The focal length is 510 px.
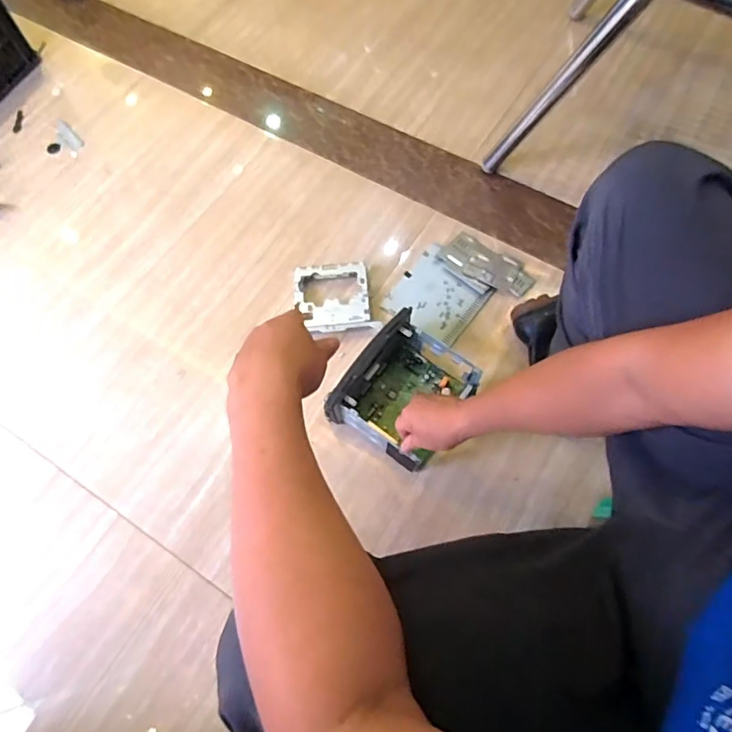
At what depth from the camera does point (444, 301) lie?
3.196ft

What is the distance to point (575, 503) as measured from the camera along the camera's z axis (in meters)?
0.823

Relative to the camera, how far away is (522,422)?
0.578 meters

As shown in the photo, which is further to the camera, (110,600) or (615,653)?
(110,600)

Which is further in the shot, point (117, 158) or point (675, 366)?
point (117, 158)

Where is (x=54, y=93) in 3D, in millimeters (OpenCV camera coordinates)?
(-761, -665, 1245)

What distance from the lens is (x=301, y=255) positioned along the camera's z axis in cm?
104.5

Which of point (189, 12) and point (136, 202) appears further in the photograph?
point (189, 12)

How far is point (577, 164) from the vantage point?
111.0cm

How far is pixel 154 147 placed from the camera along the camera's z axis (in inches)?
45.67

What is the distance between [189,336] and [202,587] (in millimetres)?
446

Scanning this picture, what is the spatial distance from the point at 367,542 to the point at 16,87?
137.3 centimetres

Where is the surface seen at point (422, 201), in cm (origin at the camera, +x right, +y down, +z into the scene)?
(11.8, -34.5, 107.0)

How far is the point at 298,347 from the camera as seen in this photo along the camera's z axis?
41.5 centimetres

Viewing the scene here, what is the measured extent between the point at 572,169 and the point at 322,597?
1.092 meters

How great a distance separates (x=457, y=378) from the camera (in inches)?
35.41

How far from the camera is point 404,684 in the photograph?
309 millimetres

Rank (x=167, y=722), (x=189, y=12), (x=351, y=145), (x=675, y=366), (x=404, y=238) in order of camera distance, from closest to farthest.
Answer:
(x=675, y=366) → (x=167, y=722) → (x=404, y=238) → (x=351, y=145) → (x=189, y=12)

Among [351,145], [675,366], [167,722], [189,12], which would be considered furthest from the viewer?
[189,12]

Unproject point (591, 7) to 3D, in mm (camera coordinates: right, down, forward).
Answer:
(559, -890, 1269)

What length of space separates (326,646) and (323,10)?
159.2 cm

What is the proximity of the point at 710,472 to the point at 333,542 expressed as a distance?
0.359 m

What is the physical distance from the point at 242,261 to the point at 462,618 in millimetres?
841
